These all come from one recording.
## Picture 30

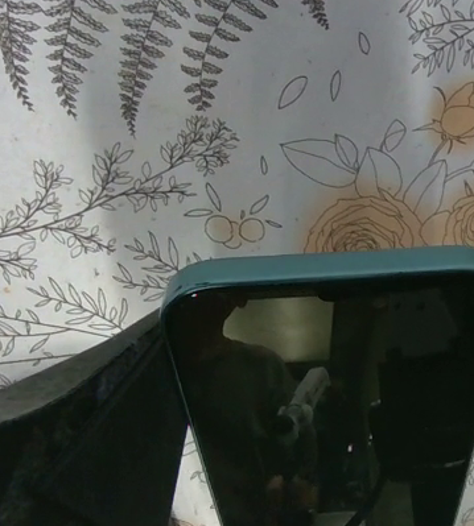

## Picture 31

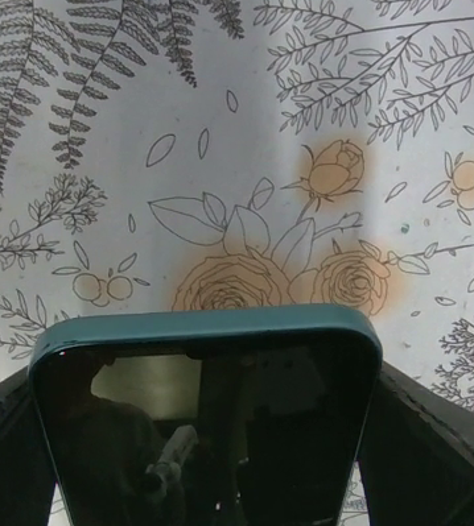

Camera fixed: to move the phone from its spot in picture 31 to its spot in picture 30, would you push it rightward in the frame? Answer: yes
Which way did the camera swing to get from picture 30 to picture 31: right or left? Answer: right
